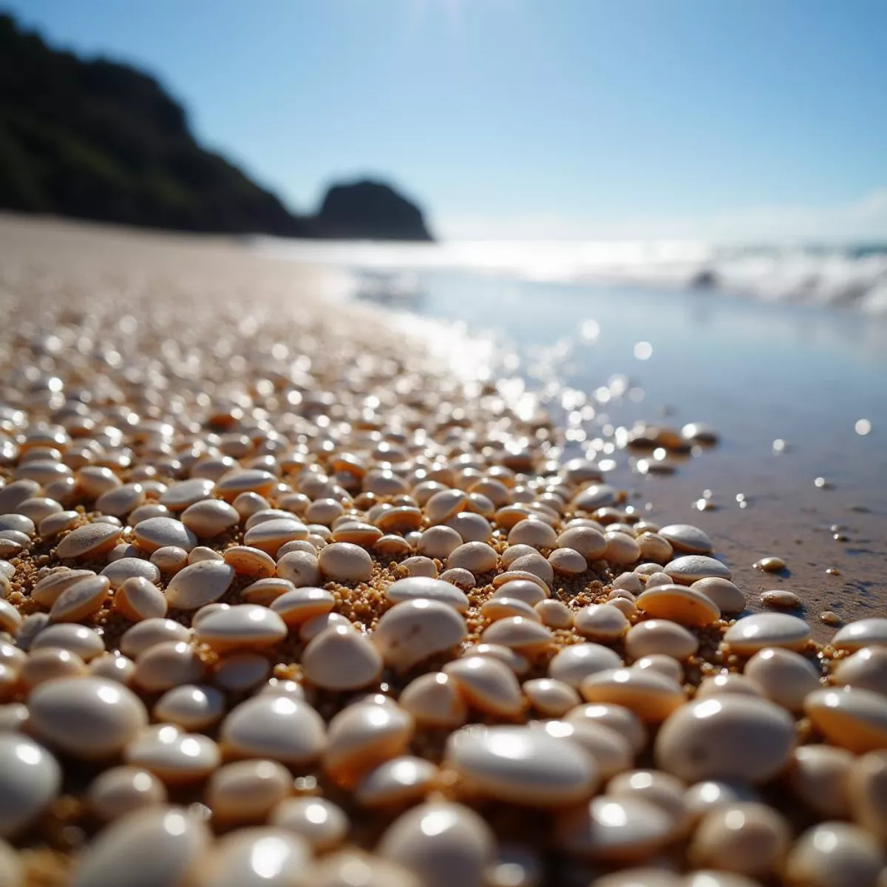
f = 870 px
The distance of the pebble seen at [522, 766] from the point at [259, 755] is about 0.040 meters.
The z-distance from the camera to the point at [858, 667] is 0.149 meters.
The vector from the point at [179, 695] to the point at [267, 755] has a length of 0.021 meters.
